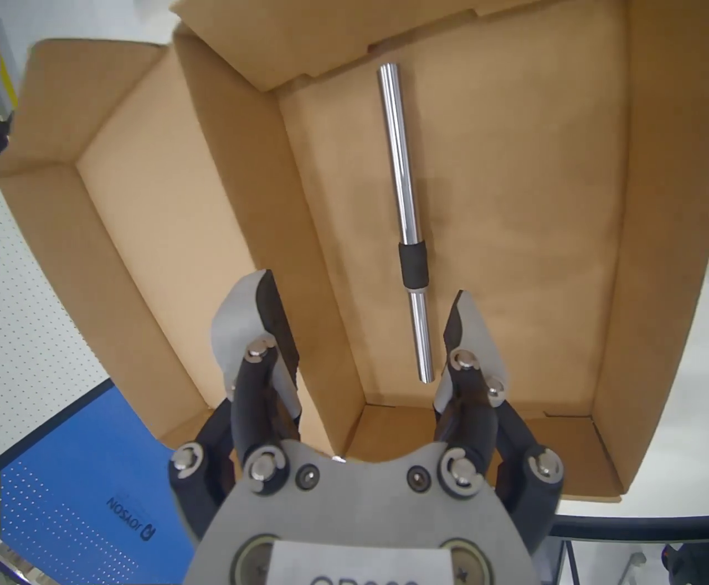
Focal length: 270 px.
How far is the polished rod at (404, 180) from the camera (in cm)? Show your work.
Physical size ≈ 21.7 cm
Endpoints: (391, 63), (428, 383)
Apparent size = √((428 - 391)² + (383 - 63)²) = 322 px
Depth = focal length × physical size / apparent size = 270 × 21.7 / 322 = 18.2 cm
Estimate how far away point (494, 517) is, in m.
0.053
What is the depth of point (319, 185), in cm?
19.3
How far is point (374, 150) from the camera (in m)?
0.171
